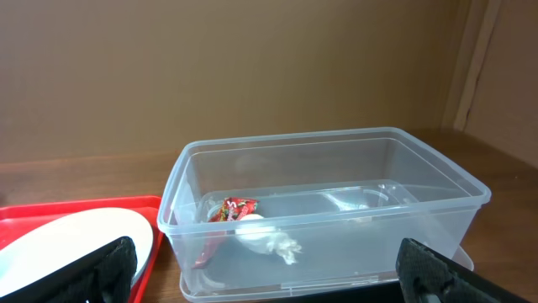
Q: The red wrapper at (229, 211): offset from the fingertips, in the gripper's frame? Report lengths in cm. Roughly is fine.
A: 5 cm to the left / 17 cm down / 24 cm forward
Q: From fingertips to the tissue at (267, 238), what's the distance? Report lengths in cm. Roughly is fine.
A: Approx. 15 cm
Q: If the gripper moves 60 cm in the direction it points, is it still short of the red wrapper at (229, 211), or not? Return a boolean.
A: False
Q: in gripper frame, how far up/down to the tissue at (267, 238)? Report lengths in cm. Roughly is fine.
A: 10 cm down
